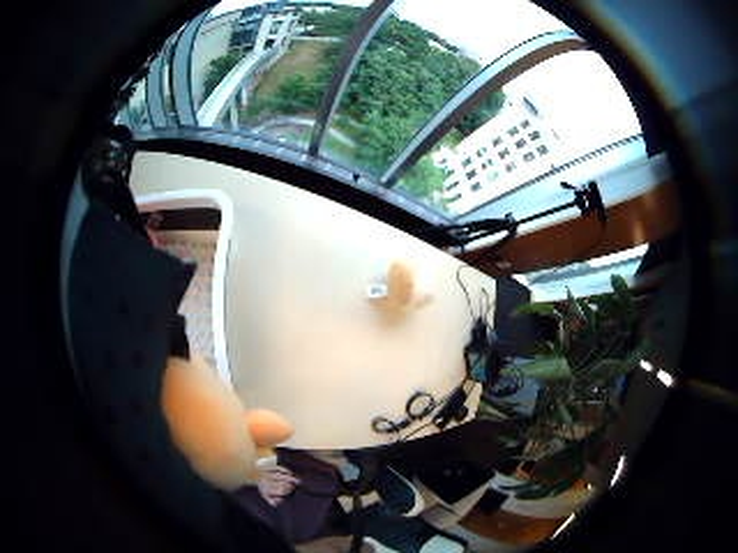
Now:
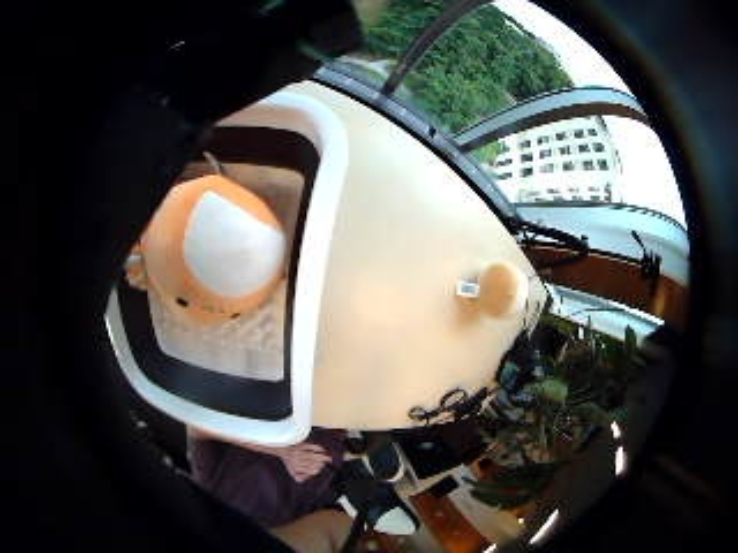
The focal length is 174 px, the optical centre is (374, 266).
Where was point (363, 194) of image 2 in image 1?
[268, 238]
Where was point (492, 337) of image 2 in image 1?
[438, 333]
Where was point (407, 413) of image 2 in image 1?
[370, 428]
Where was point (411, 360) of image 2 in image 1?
[344, 366]
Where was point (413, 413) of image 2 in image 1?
[378, 427]
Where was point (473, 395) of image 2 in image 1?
[445, 397]
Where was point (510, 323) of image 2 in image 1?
[455, 315]
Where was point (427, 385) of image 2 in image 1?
[383, 395]
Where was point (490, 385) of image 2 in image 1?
[464, 384]
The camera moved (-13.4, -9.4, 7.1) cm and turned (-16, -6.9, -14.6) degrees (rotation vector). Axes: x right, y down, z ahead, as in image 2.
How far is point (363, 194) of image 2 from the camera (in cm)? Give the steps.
In image 1: (268, 238)
Lens distortion: too large to triangulate
Depth by eye ≈ 24.6 cm
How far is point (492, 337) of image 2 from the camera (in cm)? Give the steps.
In image 1: (438, 333)
Lens distortion: too large to triangulate
Depth by eye ≈ 40.5 cm
